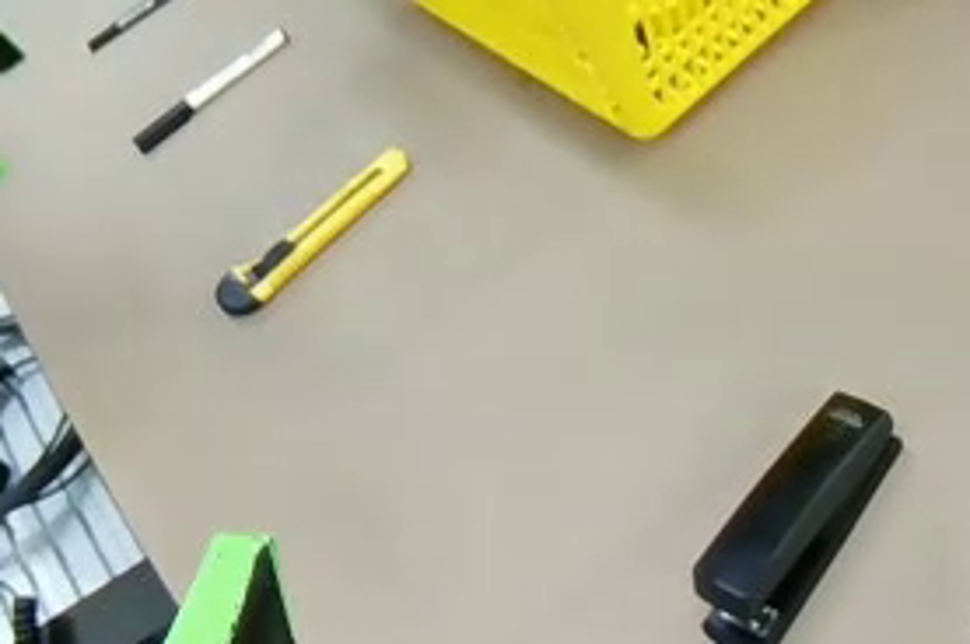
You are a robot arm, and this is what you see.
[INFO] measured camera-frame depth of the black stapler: 50.3 cm
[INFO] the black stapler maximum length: 12.0 cm
